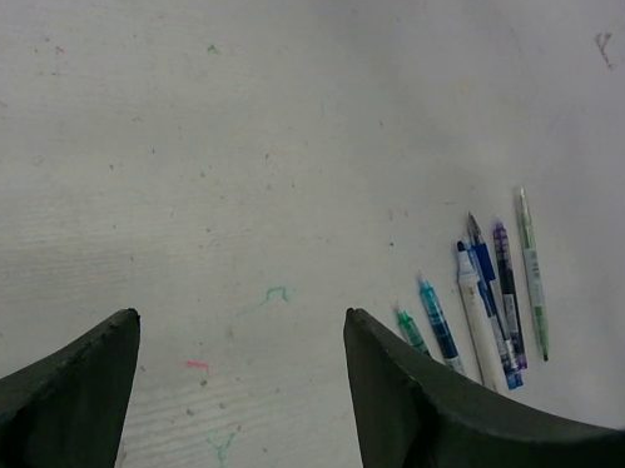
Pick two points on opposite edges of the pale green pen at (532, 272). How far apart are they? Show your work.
Physical span ≈ 14.5 cm
Edges: (520, 188), (546, 361)
Span in pixels = √((546 - 520)² + (361 - 188)²) = 175 px
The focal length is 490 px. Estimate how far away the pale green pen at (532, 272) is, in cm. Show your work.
Depth = focal length × physical span / span in pixels = 490 × 14.5 / 175 = 40.6 cm
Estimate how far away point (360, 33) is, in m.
0.349
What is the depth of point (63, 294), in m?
0.224
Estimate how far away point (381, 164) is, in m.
0.339
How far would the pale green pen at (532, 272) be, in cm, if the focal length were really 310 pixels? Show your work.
Depth = focal length × physical span / span in pixels = 310 × 14.5 / 175 = 25.7 cm
